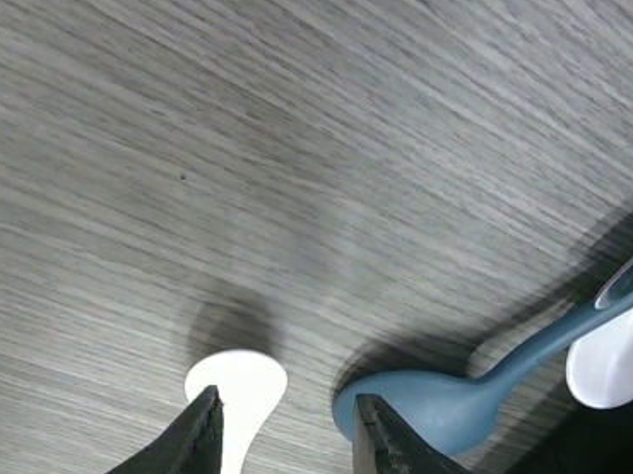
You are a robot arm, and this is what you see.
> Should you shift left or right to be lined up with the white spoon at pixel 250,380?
Relative to the gripper, the white spoon at pixel 250,380 is on the left.
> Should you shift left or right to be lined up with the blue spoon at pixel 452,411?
Relative to the gripper, the blue spoon at pixel 452,411 is on the right.
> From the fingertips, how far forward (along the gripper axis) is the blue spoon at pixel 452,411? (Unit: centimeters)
The remaining forward travel before the fingers are even with the blue spoon at pixel 452,411 is 0.9cm.
